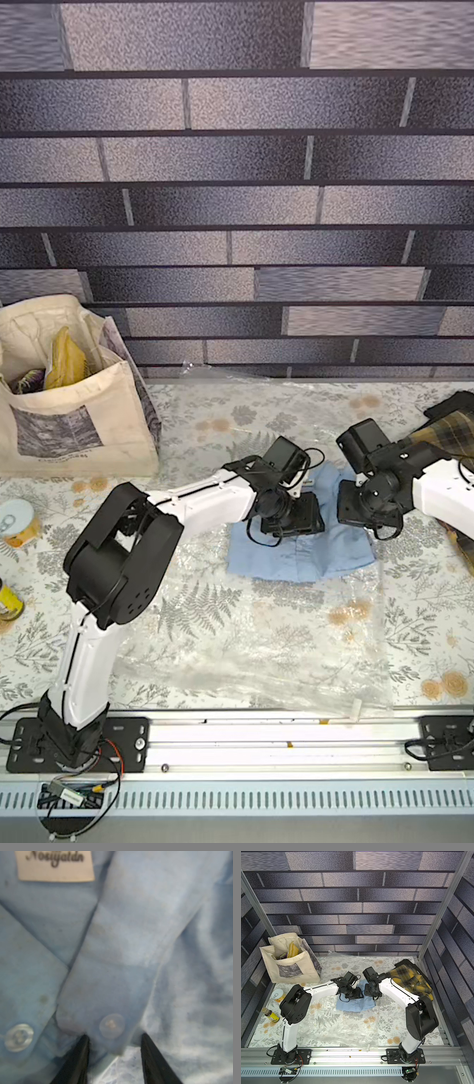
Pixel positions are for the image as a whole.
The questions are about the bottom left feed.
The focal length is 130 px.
Report the distance the shirt at 126,952 lies ahead of the fingertips along the gripper's heading. Tell me briefly. 1.7 cm from the fingertips.
Point the gripper at the shirt at 126,952: going by the camera picture, up or down? Answer in a sentence. Shift up, then it points at the shirt at 126,952.
For the shirt at 126,952, what's the left/right correction for the gripper? Tell me briefly. Something like 0.9 cm right.
